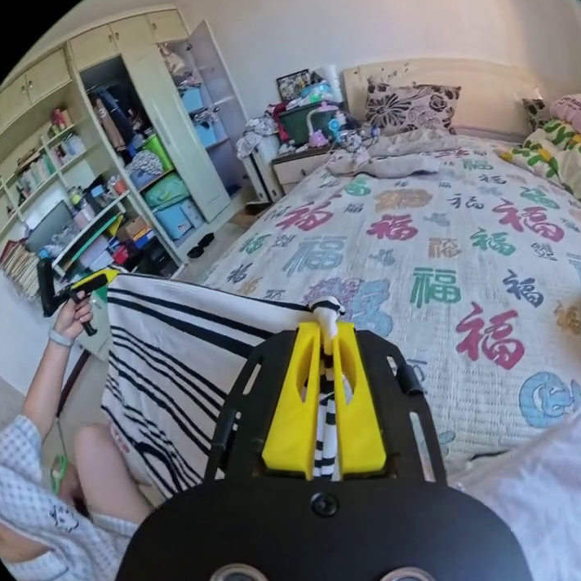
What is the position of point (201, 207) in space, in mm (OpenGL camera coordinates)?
(-921, 858, -2239)

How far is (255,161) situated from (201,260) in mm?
998

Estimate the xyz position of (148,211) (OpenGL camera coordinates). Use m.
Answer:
(-1.263, 0.720, -1.807)

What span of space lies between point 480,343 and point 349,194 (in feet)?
2.200

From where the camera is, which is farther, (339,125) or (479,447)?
(339,125)

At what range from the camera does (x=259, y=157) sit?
179.9 centimetres

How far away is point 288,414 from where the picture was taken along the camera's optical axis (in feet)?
0.219

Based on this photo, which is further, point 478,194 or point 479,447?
point 478,194

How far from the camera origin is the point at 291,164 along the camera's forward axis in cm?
165.4

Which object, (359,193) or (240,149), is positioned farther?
(240,149)

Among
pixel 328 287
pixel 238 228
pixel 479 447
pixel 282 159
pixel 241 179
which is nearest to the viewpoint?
pixel 479 447

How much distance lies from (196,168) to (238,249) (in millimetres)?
1869

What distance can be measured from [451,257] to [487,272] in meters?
0.082

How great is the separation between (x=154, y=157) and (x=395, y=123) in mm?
1993

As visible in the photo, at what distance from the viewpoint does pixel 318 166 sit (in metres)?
1.537

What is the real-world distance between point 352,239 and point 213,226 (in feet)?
7.059

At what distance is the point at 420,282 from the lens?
37.9 cm

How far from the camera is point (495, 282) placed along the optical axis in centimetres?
30.6

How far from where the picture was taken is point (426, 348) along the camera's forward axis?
0.949 ft

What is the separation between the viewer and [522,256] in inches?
12.37

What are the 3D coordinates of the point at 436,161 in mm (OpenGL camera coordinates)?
(578, 570, -755)

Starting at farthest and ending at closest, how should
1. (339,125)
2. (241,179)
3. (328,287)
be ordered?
(241,179), (339,125), (328,287)

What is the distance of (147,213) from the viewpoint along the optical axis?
5.900 feet
